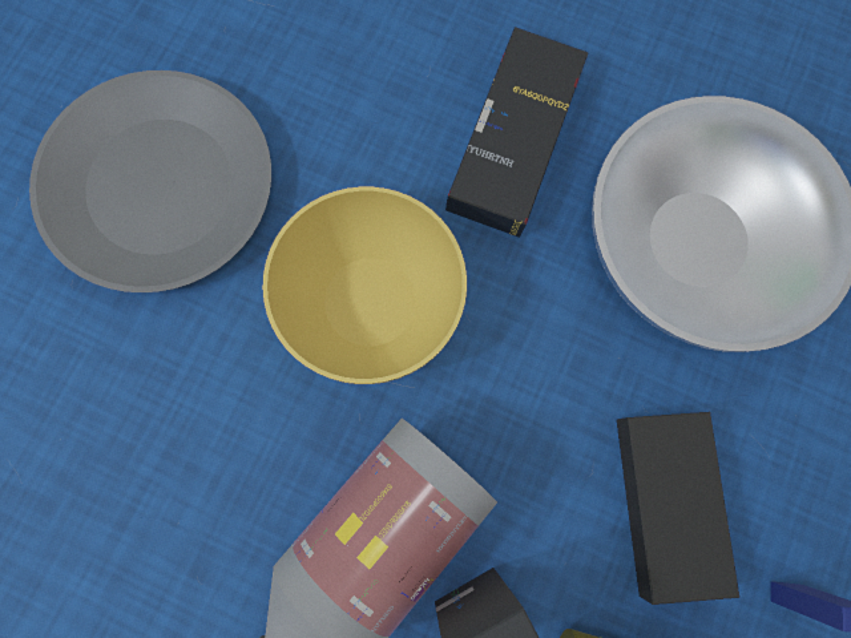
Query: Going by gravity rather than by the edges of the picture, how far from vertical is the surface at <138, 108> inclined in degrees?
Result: 64
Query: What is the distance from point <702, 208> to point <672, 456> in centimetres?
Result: 15.9
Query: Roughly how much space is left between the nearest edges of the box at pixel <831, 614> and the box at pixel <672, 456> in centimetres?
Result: 2.7
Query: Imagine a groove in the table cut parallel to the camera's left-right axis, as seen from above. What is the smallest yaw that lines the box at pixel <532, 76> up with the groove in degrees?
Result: 69
